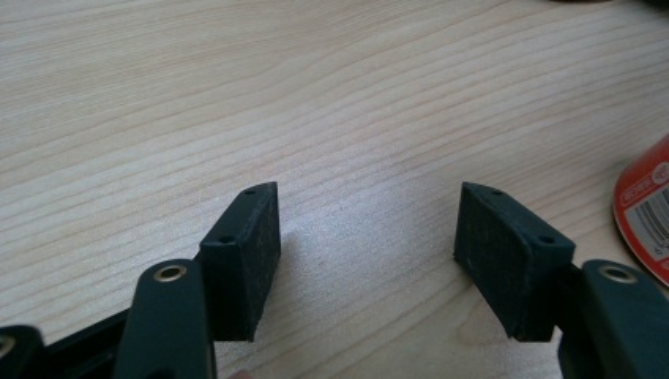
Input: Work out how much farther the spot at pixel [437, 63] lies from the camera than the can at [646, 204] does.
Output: The gap is 55 mm.
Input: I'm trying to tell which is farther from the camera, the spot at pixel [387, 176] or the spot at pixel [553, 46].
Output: It would be the spot at pixel [553, 46].
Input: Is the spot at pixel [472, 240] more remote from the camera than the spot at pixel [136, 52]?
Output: no
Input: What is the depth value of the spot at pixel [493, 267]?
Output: 77 mm or so.
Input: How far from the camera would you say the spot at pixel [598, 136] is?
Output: Its depth is about 130 mm.
